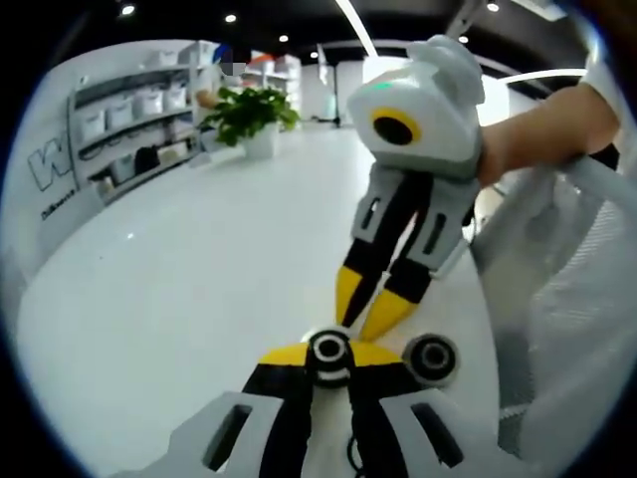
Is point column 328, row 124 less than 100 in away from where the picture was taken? yes
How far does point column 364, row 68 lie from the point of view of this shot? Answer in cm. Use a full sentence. In this image, the depth of point column 364, row 68 is roughly 351.7 cm.
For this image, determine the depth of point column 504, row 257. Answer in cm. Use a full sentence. Looking through the camera, point column 504, row 257 is about 18.7 cm away.
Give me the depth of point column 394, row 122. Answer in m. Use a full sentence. The distance between the lens and point column 394, row 122 is 0.091 m.
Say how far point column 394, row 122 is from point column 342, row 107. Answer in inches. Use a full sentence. The direct distance between point column 394, row 122 and point column 342, row 107 works out to 199.4 in.
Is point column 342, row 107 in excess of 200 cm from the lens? yes
